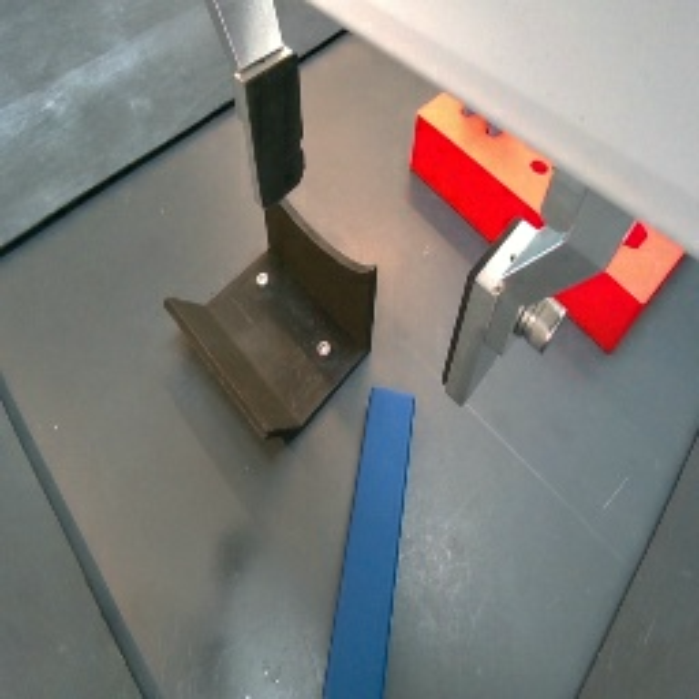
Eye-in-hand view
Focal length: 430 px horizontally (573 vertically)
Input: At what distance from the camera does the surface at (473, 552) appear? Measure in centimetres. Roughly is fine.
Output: 28 cm
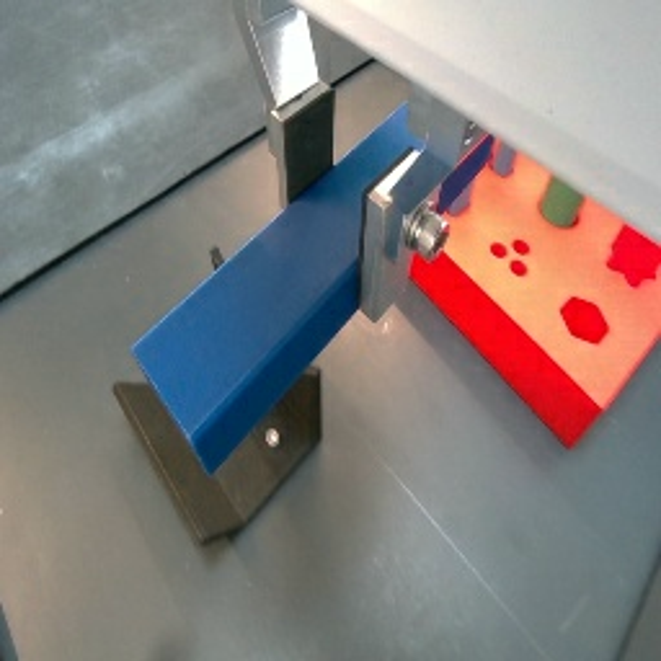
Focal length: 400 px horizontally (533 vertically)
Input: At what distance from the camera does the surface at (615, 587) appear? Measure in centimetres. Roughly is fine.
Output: 27 cm
